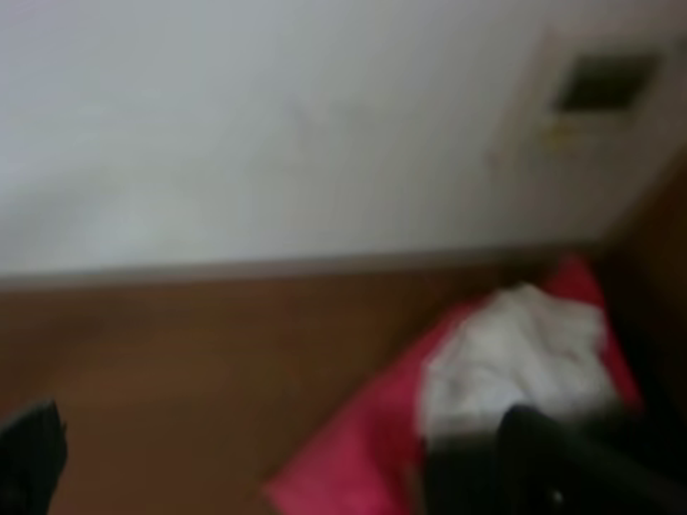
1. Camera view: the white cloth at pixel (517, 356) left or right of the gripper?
right
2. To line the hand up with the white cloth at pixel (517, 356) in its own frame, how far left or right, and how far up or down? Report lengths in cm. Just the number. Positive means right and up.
[20.9, -18.1]
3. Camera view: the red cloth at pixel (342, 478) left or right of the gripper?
right
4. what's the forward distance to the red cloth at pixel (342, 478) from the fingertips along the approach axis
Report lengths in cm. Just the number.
18.9
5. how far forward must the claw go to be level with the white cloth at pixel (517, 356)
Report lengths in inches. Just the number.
10.4
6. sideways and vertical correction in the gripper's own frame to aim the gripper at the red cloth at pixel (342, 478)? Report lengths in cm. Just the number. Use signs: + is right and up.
[4.9, -24.1]
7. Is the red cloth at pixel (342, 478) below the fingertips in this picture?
yes
